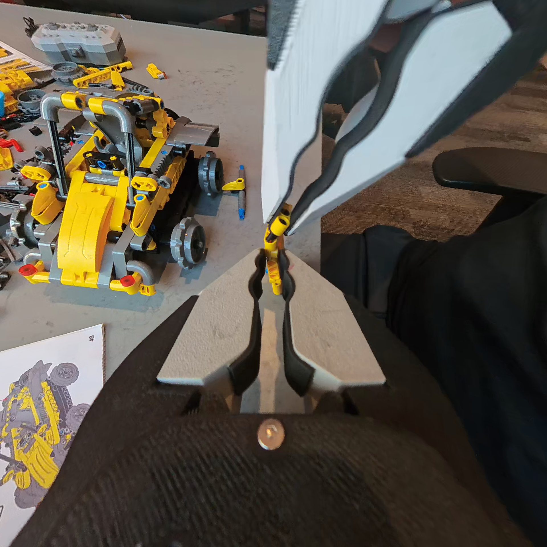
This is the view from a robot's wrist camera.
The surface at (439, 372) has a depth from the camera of 21 cm.
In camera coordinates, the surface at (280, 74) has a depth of 8 cm.
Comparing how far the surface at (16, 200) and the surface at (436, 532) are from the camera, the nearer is the surface at (436, 532).
